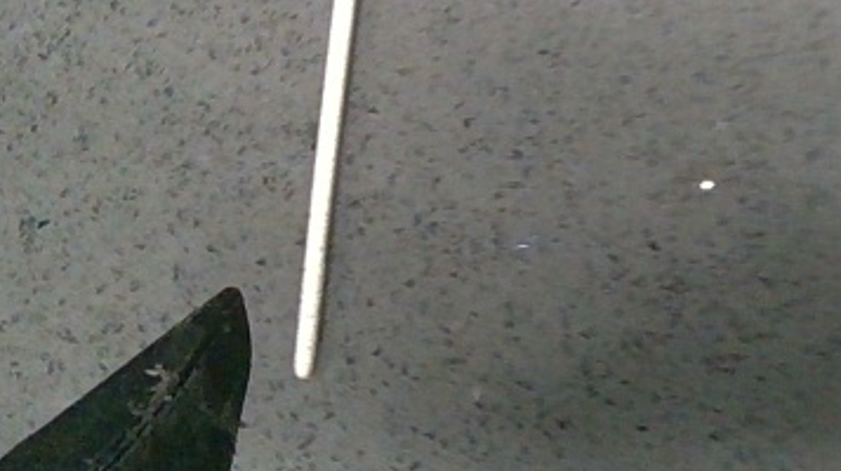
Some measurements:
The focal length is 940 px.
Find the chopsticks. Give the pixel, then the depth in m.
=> (347, 1), 0.267m
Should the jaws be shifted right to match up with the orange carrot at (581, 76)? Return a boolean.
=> No orange carrot in view, so I can't say.
